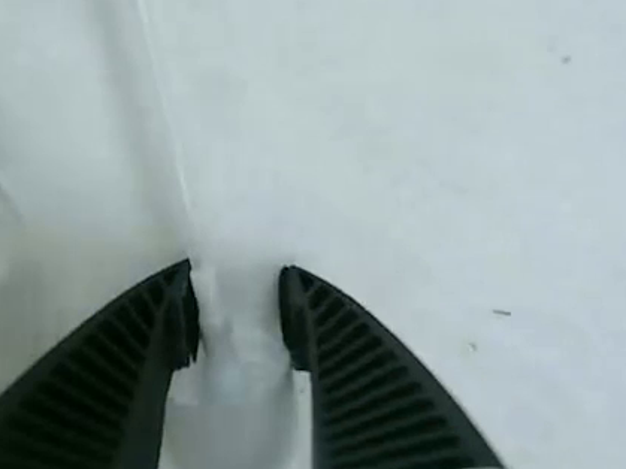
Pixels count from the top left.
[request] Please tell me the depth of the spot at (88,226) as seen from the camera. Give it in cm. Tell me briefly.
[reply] Depth: 14 centimetres.
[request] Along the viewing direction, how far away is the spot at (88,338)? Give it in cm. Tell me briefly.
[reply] Somewhere near 11 centimetres.
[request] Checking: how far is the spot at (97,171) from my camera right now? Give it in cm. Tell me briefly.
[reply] Around 14 centimetres.
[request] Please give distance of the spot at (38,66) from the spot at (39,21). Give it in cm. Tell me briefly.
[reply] Straight line: 1 centimetre.
